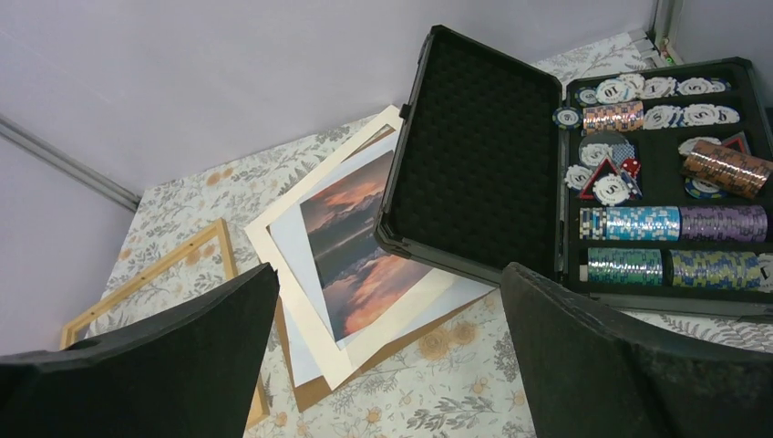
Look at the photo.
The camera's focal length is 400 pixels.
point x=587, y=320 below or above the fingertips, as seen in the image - Below.
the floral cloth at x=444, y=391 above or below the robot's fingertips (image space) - Below.
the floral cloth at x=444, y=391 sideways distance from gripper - Right: 66 millimetres.
